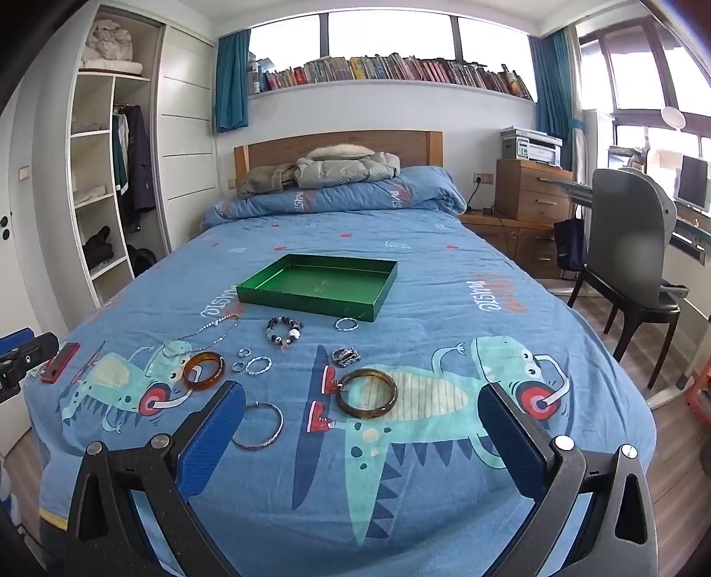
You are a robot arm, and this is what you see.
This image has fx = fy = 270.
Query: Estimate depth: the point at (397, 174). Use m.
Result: 1.50
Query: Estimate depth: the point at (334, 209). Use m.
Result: 1.46
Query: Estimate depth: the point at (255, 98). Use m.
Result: 1.59
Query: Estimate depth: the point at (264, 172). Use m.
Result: 1.47
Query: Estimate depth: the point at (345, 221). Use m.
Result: 1.23
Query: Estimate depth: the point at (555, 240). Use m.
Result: 1.51
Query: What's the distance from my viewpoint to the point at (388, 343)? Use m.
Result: 0.42
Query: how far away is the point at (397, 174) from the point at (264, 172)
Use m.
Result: 0.81
